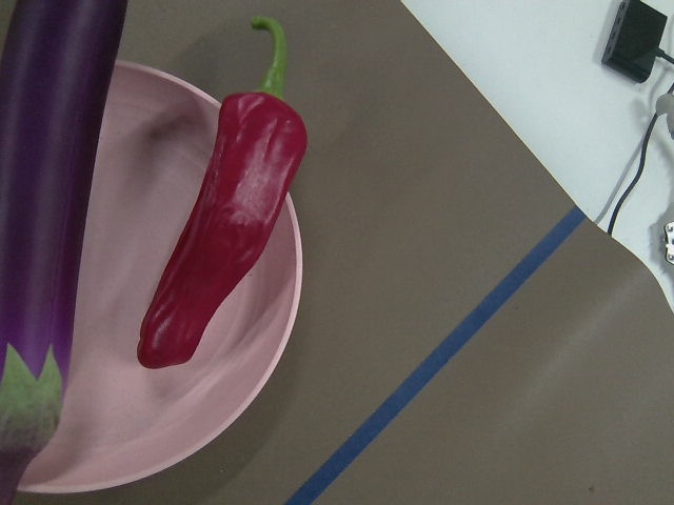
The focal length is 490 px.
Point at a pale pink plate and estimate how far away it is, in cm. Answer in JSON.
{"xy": [126, 420], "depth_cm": 24.0}
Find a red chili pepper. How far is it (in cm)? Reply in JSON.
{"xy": [228, 231], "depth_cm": 21.2}
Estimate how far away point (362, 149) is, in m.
0.29
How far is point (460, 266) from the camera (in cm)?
28.9
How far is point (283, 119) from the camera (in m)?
0.22
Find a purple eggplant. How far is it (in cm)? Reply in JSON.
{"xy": [53, 189], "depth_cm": 20.0}
